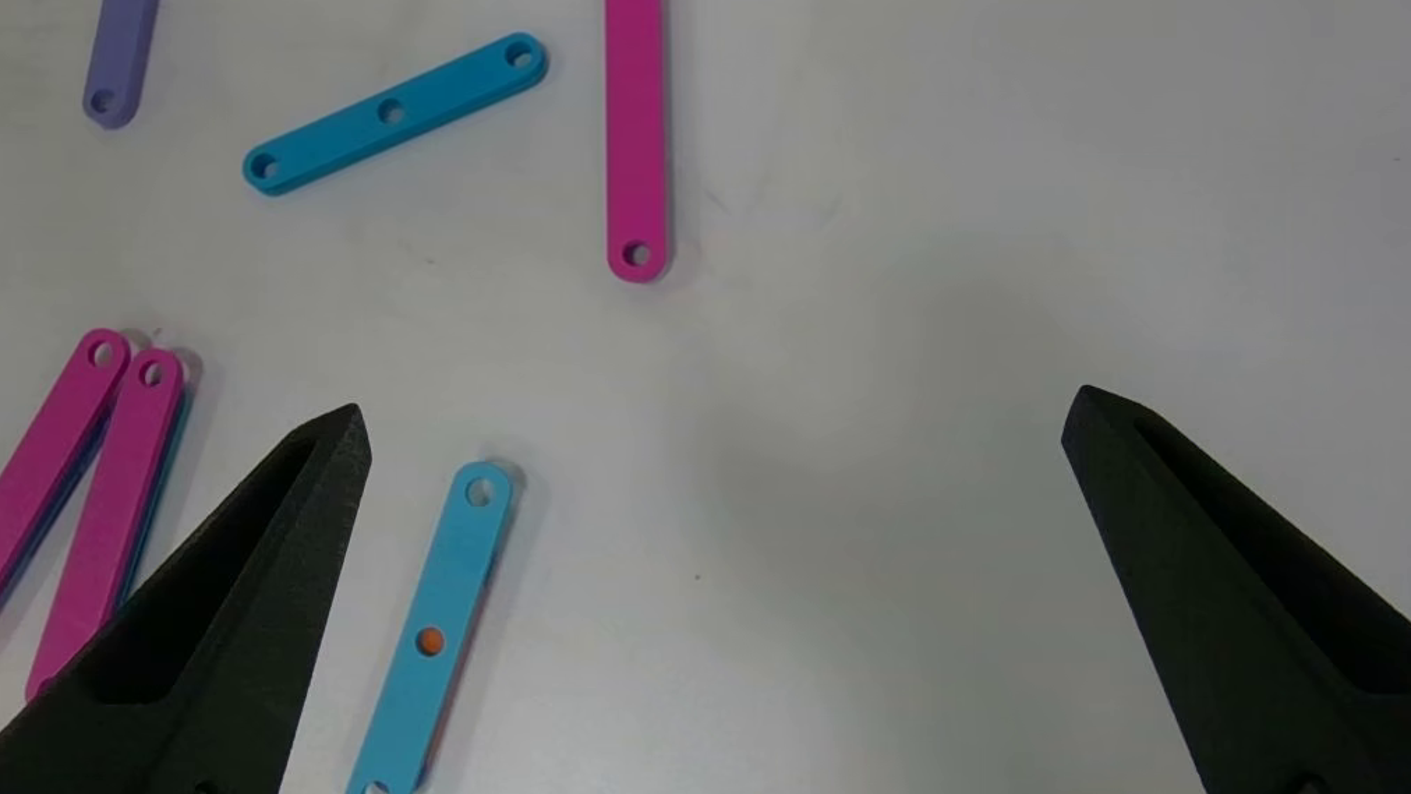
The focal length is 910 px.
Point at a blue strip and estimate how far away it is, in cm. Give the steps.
Location: (502, 69)
Endpoints: (248, 180), (545, 50)
Span in the image = sqrt((545 - 248)^2 + (180 - 50)^2) = 324 px
Physical span ≈ 11.8 cm
Distance = focal length * physical span / span in the image = 910 * 11.8 / 324 = 33.1 cm
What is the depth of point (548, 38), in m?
0.333
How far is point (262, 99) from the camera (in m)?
0.342
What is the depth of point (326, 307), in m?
0.325
